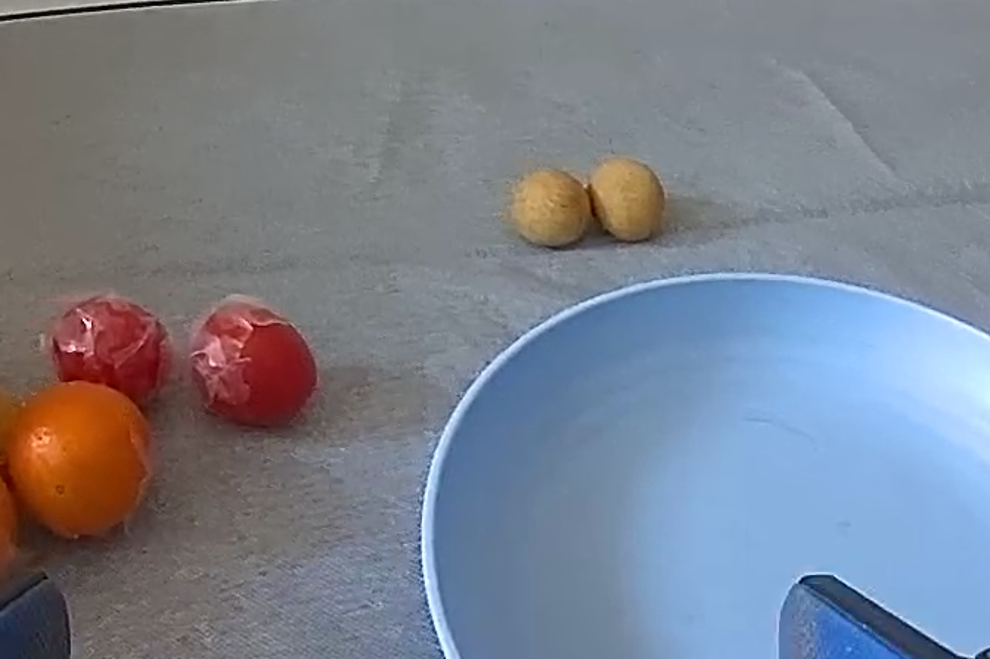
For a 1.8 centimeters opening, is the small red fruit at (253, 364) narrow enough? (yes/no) No
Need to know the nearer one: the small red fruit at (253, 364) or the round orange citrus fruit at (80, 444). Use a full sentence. Looking at the small red fruit at (253, 364) and the round orange citrus fruit at (80, 444), the camera sits closer to the round orange citrus fruit.
